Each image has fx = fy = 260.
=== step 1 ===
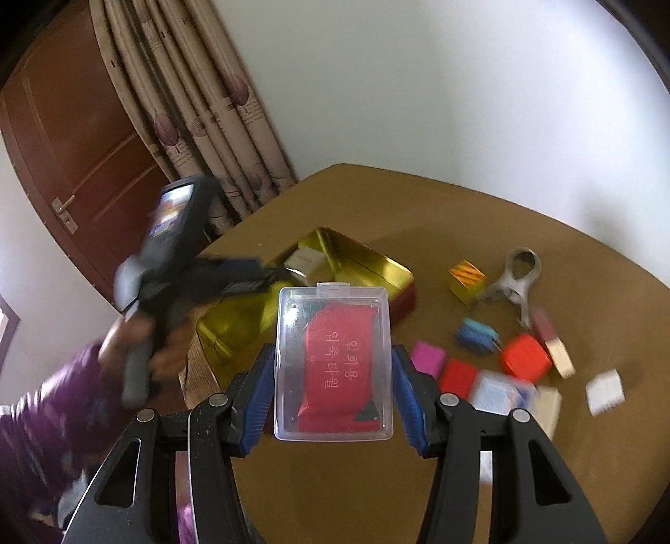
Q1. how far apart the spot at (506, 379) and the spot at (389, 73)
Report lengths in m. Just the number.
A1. 0.511

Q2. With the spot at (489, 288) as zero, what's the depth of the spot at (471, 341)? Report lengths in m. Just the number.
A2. -0.039

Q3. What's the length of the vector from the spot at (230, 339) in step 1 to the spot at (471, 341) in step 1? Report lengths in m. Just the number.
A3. 0.305

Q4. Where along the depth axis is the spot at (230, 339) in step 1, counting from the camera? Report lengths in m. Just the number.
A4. 0.335

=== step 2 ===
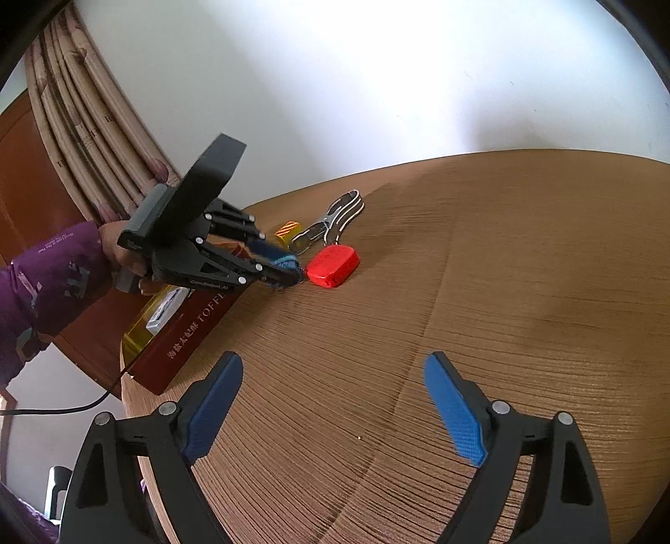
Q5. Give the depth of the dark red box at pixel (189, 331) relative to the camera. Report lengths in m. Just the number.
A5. 0.282

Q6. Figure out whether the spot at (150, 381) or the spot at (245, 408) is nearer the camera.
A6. spot at (245, 408)

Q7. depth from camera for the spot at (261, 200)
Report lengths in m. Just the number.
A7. 0.764

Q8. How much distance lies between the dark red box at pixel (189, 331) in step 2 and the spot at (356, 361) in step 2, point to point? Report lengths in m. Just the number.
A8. 0.231

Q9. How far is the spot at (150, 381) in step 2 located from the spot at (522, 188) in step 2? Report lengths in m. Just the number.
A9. 0.503

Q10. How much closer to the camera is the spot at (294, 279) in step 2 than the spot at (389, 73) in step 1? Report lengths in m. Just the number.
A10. 0.084

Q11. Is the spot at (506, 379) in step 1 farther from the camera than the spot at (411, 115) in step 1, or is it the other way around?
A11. spot at (411, 115) in step 1

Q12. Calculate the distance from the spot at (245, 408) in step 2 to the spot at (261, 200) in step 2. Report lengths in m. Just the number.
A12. 0.711

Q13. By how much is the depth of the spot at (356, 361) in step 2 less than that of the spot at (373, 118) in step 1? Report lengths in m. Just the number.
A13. 0.303

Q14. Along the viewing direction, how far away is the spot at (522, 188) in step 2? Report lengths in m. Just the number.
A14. 0.221

